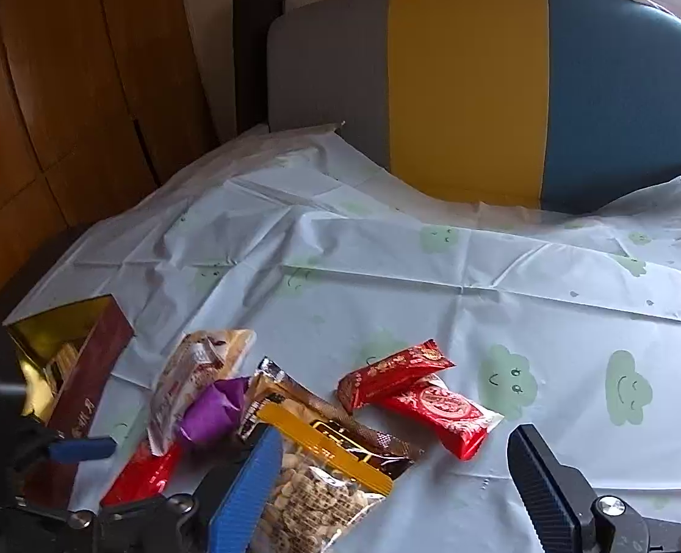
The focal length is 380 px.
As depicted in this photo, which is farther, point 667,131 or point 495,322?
point 667,131

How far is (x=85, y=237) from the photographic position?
0.681 meters

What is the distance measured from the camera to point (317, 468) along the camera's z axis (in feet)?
0.536

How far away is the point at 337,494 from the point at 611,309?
28.0cm

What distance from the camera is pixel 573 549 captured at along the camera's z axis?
0.049 metres

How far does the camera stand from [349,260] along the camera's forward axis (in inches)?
14.97

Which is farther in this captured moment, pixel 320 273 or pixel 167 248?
pixel 167 248

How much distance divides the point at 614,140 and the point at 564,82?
17.2 centimetres

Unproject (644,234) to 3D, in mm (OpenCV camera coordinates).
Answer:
(544, -99, 518)

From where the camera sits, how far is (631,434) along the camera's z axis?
182 millimetres

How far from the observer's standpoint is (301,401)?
0.725 ft

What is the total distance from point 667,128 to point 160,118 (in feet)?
5.062

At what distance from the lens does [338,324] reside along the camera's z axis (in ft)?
1.036

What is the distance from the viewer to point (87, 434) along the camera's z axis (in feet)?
0.872

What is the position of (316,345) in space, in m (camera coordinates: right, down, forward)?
(-0.020, 0.056, 0.301)

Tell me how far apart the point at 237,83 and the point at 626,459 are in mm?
1311

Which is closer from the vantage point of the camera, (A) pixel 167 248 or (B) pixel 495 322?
(B) pixel 495 322

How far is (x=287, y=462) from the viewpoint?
166 mm

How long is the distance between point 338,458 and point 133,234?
0.560 m

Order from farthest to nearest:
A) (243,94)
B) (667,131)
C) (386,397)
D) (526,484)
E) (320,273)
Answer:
(243,94), (667,131), (320,273), (386,397), (526,484)

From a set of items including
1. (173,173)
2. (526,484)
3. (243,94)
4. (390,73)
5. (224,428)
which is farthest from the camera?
(173,173)

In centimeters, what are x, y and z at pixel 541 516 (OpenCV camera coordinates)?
(4.8, 5.8, 6.8)

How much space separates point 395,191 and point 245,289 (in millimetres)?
498
